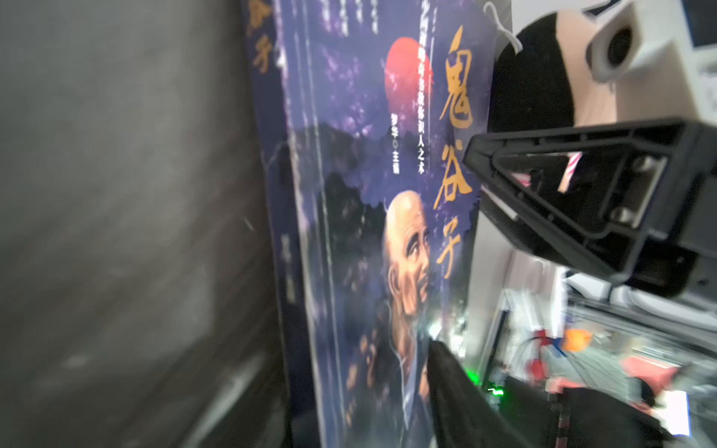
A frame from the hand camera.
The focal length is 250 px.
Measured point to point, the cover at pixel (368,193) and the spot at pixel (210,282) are five centimetres apart.
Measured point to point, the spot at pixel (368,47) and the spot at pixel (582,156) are eleven centimetres apart.
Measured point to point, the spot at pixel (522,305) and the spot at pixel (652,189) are thirty-three centimetres apart.
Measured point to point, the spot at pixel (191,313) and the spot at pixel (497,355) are thirty-seven centimetres apart.
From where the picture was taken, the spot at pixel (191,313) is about seven centimetres away.
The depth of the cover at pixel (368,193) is eight centimetres.
